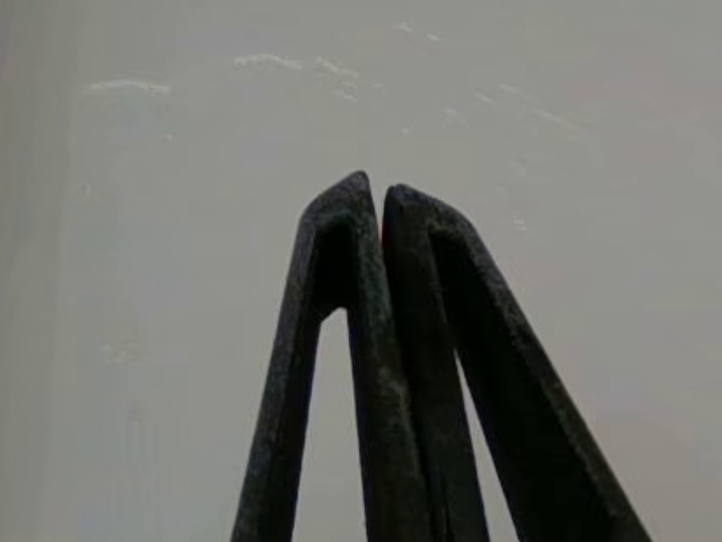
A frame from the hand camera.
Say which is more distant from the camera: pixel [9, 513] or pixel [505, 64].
pixel [505, 64]
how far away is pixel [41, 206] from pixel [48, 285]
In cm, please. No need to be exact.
2
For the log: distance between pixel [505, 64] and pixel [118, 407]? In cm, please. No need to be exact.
12
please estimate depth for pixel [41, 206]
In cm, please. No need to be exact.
24
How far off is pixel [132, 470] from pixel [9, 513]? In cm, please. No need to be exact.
2
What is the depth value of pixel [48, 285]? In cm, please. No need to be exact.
23
